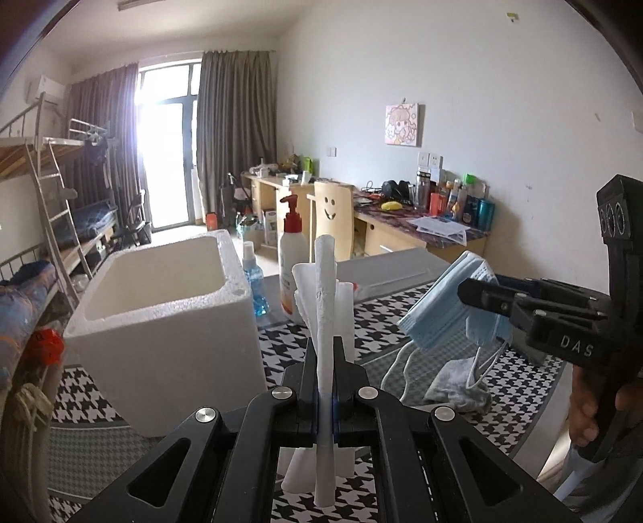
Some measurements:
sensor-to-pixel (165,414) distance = 19 cm
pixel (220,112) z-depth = 271 cm
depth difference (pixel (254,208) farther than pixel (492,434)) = 263 cm
